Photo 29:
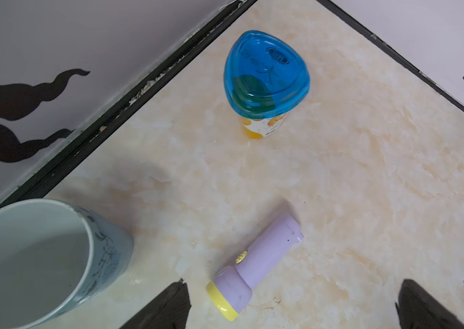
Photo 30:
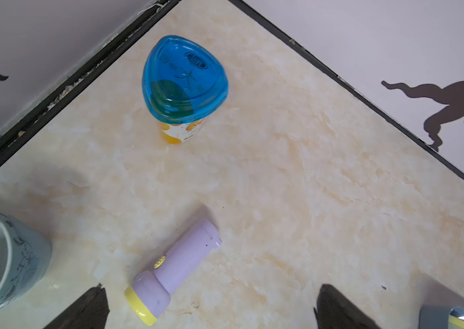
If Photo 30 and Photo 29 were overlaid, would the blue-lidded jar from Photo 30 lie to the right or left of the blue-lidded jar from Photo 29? left
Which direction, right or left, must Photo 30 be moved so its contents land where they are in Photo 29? right
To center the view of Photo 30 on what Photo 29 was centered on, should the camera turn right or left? left
